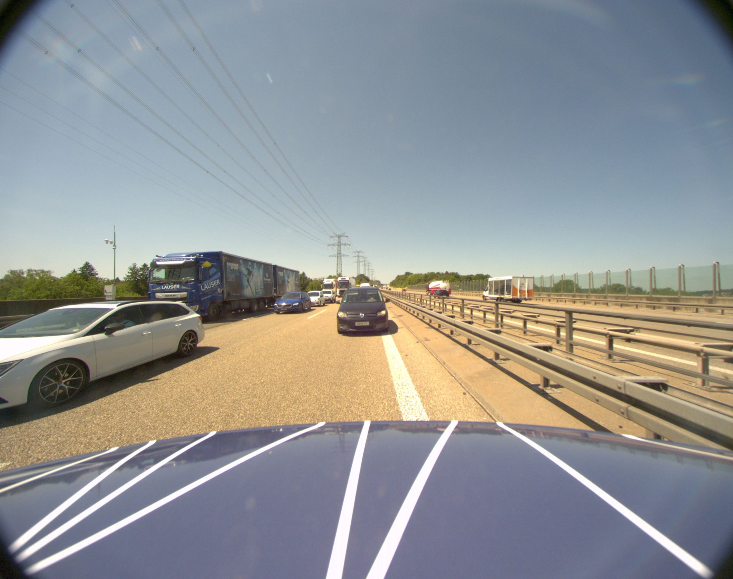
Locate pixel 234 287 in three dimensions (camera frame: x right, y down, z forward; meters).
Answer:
(-8.36, -0.30, 16.05)

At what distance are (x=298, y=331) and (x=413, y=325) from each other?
15.6 feet

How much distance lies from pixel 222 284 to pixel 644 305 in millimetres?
31859

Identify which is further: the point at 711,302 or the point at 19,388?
the point at 711,302

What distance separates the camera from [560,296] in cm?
3232

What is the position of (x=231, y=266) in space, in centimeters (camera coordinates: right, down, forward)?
(-837, -160, 1576)

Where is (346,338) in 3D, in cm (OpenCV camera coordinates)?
(-73, 156, 876)

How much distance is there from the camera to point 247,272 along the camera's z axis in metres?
17.8

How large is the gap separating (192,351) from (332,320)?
25.5 ft

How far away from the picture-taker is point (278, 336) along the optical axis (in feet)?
30.8

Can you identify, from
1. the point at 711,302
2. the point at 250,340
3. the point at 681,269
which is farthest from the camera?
the point at 681,269

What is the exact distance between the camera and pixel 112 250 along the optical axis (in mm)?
16370

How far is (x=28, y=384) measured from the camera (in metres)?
3.31

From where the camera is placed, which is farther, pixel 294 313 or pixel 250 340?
pixel 294 313

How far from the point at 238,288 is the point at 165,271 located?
12.6 feet

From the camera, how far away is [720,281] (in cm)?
1767

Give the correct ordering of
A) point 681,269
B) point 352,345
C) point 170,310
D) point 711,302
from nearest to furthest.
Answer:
point 170,310, point 352,345, point 711,302, point 681,269

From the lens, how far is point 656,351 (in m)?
3.93

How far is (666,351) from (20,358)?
9.48 meters

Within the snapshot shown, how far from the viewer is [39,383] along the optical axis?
3430mm

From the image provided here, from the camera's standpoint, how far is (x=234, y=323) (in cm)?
1366

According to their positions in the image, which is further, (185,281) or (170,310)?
(185,281)

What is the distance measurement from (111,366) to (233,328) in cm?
780
